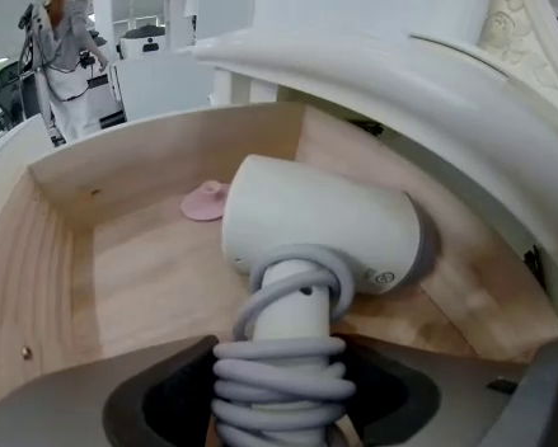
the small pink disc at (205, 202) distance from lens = 0.161 meters
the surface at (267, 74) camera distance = 0.098 meters
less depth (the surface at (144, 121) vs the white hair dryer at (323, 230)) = the white hair dryer at (323, 230)
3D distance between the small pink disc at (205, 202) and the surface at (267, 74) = 0.110 meters
